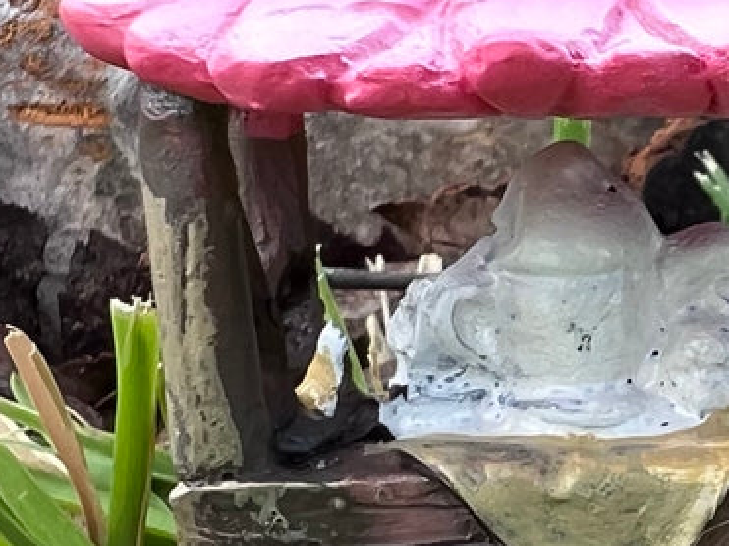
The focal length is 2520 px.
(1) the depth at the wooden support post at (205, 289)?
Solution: roughly 152 mm
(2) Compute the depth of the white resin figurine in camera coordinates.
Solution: roughly 158 mm
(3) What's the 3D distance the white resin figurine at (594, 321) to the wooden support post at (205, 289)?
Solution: roughly 24 mm
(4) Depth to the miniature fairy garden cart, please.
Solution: roughly 155 mm
